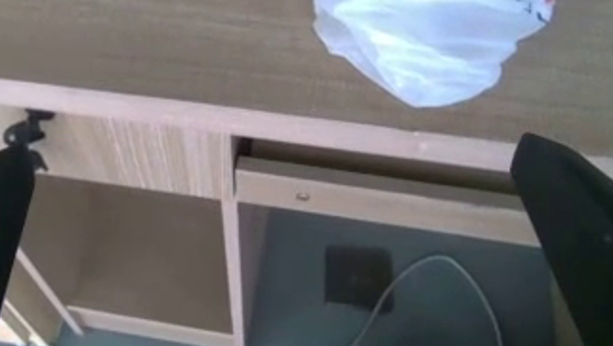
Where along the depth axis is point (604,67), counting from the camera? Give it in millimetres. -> About 417 mm.
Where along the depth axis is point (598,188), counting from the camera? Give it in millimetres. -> About 111 mm.
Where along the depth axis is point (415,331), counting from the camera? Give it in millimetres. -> About 1054 mm.
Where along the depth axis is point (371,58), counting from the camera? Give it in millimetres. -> About 388 mm.
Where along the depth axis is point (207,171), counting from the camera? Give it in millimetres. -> About 488 mm.
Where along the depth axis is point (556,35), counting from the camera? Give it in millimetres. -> About 430 mm.
